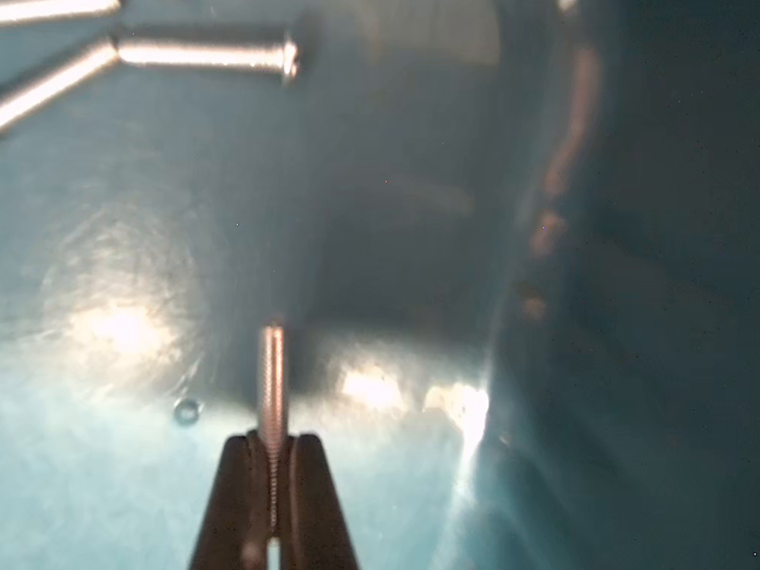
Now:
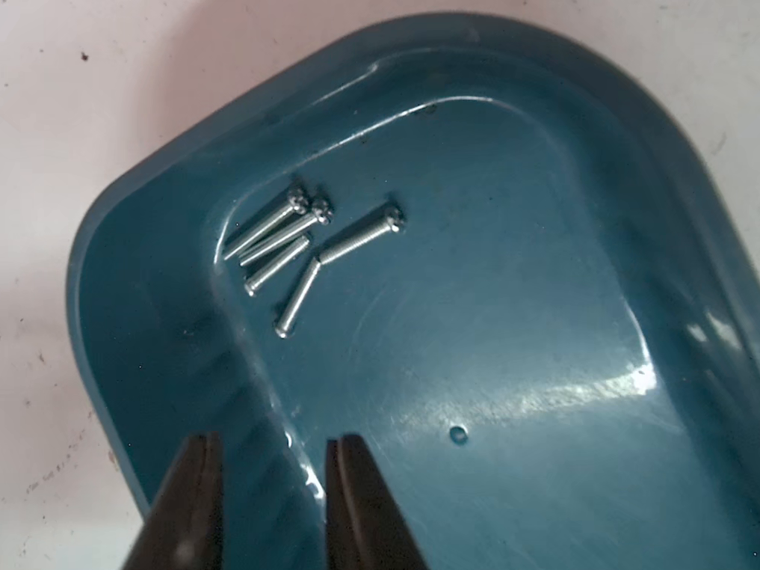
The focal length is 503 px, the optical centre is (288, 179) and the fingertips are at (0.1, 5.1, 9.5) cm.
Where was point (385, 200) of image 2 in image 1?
[295, 17]
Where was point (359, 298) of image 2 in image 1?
[147, 146]
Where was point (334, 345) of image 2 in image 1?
[56, 203]
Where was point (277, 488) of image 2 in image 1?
out of view
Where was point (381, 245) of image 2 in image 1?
[242, 83]
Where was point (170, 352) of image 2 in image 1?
out of view
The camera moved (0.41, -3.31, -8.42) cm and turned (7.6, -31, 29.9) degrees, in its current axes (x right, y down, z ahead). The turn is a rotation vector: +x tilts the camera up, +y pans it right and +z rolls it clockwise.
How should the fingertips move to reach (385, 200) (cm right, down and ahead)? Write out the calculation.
In image 1: (295, 17)
Lens distortion: small
Corrected for the turn = (295, 17) rotated by (-7.6, 31, -29.9) degrees = (500, 17)
Disparity in y = 17 − 200 = -183 px
Pixels from centre = 17 − 179 = -162 px
Depth = (focal length × move down − pixels from centre × move ahead) ÷ disparity = (503 × (-3.31) − (-162) × (-8.42)) ÷ (-183) = (-1664.93 − 1364.04) ÷ (-183) = -3028.97 ÷ (-183) = 16.6 cm
Right of the camera = (x − centre x) × depth ÷ focal length = (385 − 288) × 16.6 ÷ 503 = 3.2 cm
Down from the camera = (y − centre y) × depth ÷ focal length = (200 − 179) × 16.6 ÷ 503 = 0.7 cm
Offset = (right, down, depth) − fingertips = (3.2, 0.7, 16.6) − (0.1, 5.1, 9.5) = (3.1, -4.4, 7.1) cm
Between the fingers? no
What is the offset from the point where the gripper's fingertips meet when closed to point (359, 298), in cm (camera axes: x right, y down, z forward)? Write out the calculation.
In image 1: (147, 146)
Lens distortion: small, but non-square pixels can throw off triangulation
Depth by eye ≈ 18.5 cm
Right of the camera ≈ 2.6 cm
Down from the camera ≈ 4.1 cm
Offset = (right, down, depth) − fingertips = (2.6, 4.1, 18.5) − (0.1, 5.1, 9.5) = (2.5, -1.0, 9.0) cm
Between the fingers? no
